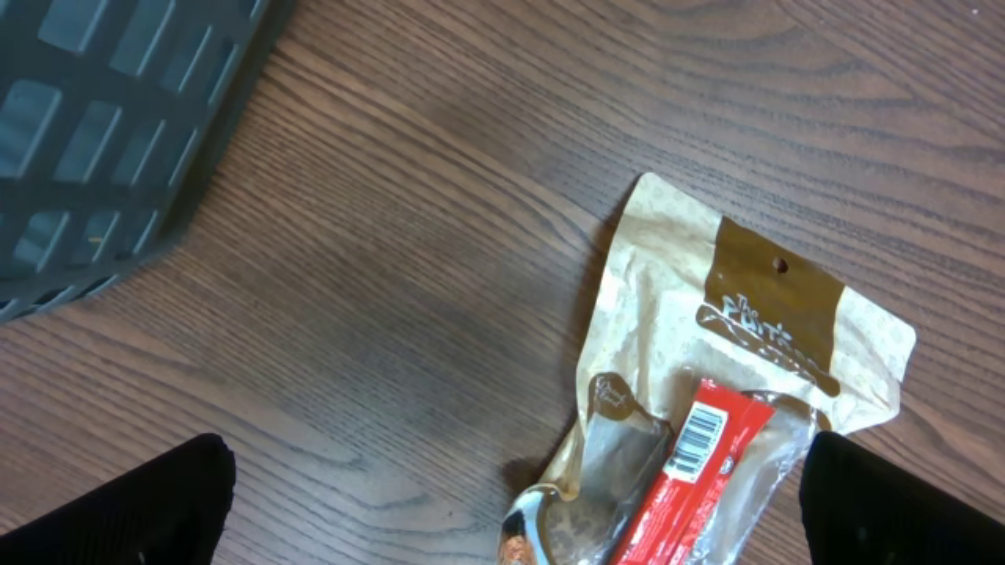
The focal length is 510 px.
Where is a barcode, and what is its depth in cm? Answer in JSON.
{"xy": [699, 438], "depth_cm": 20.4}
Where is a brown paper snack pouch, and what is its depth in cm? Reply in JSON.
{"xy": [719, 311], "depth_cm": 21.2}
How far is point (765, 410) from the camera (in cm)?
20.5
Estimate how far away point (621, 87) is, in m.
0.238
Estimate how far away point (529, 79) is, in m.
0.239
